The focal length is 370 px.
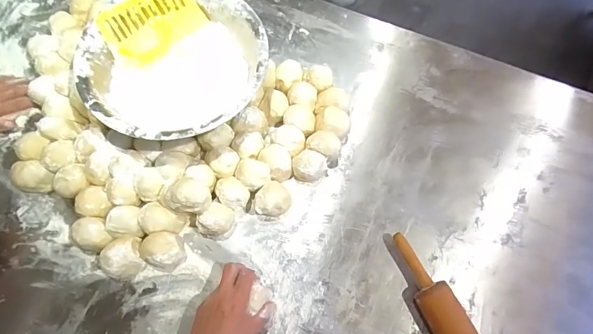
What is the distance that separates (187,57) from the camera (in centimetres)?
66.3

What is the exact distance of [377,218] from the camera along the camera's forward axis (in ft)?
2.022

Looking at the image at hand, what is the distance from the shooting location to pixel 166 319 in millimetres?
561

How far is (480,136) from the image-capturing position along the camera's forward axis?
674mm

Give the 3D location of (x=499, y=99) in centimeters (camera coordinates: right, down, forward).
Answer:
(38.9, -13.0, 70.3)

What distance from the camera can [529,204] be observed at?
0.622m

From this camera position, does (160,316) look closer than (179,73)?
Yes

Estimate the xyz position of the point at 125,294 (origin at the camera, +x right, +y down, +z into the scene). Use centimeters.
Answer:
(-25.9, 19.3, 57.8)

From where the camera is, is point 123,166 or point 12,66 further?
point 12,66

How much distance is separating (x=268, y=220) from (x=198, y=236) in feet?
0.376

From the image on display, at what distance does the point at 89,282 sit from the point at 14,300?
0.373 ft

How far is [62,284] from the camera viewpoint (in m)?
0.587

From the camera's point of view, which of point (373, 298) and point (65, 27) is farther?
point (65, 27)

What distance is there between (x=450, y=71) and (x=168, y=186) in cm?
56.2

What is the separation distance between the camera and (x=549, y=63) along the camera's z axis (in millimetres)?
1604

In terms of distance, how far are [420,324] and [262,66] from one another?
45.8cm

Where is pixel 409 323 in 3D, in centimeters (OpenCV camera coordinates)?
(17.0, 23.6, 55.6)

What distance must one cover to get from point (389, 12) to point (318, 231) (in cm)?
149.8

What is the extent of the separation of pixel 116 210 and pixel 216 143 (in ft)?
0.591

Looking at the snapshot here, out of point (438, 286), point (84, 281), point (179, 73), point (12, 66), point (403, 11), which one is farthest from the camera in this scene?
point (403, 11)

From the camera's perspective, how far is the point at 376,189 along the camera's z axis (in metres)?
0.635

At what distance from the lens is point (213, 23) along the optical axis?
2.155ft

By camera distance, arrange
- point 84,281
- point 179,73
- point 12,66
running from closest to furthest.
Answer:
point 84,281 → point 179,73 → point 12,66
